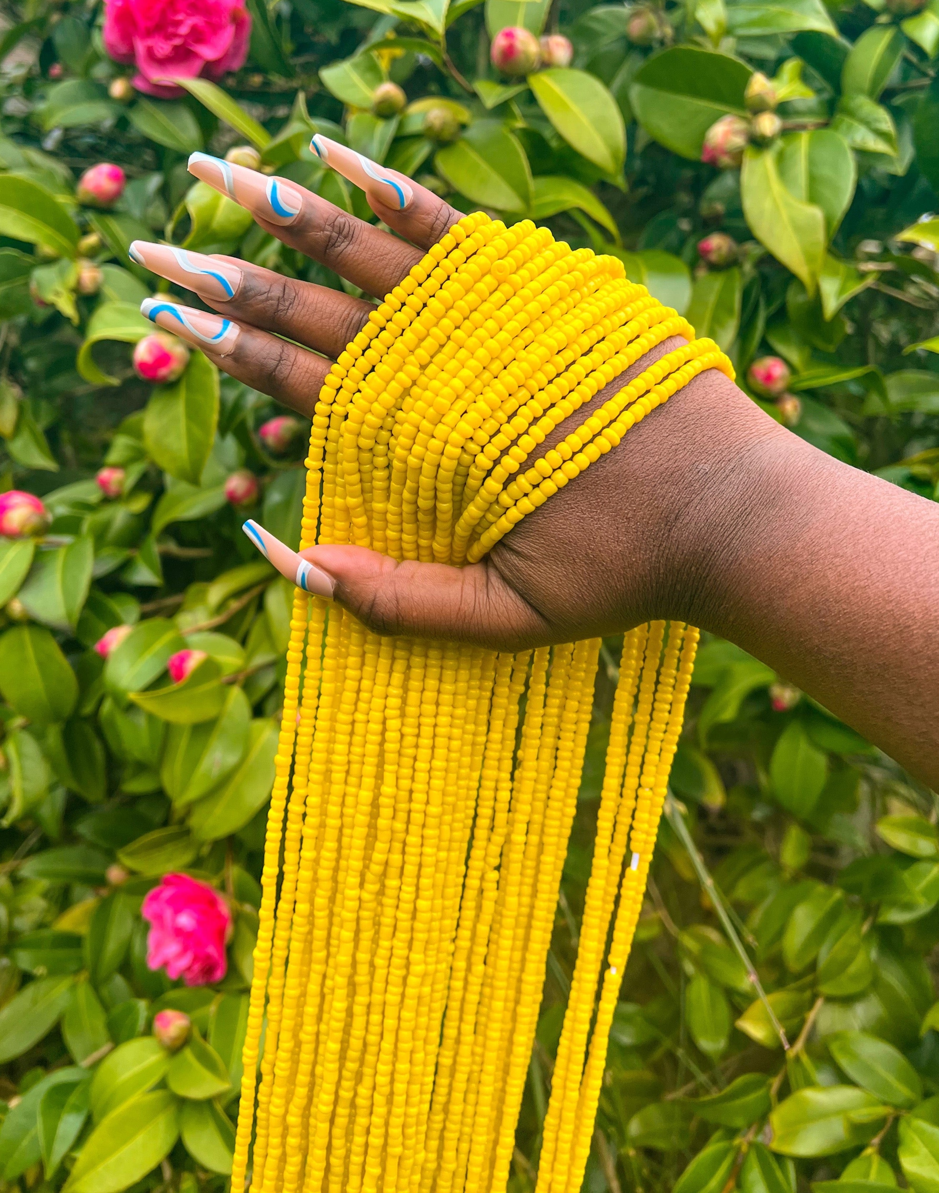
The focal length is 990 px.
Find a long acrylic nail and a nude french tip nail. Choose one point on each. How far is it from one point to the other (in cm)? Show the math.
Long acrylic nail: pixel (249, 189), depth ≈ 25.7 cm
Nude french tip nail: pixel (289, 561), depth ≈ 27.8 cm
Gap in the image plane ≈ 9.6 cm
Depth gap = 27.8 - 25.7 = 2.1 cm
Straight-line distance = √(gap in the image plane² + depth gap²) = √(9.6² + 2.1²) = 9.8 cm
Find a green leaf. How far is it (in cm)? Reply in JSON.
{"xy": [782, 217], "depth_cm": 32.8}
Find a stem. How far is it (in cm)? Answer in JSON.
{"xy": [722, 911], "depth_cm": 36.0}
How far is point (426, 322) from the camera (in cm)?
26.0
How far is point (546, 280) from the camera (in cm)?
26.3
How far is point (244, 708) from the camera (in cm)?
35.6
